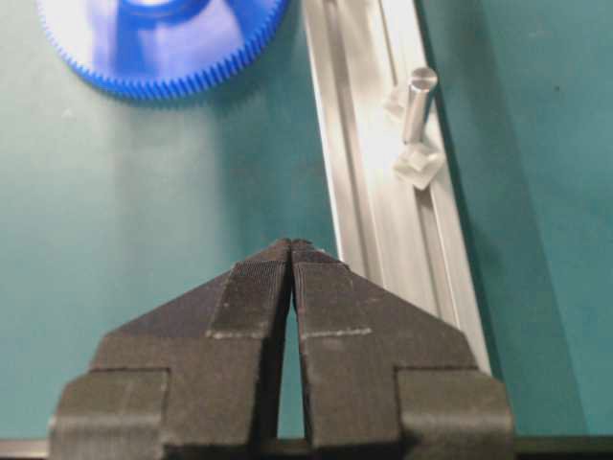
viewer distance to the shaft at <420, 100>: 264 millimetres
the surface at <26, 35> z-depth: 381 millimetres
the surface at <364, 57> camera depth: 338 millimetres
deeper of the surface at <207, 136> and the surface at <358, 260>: the surface at <207, 136>
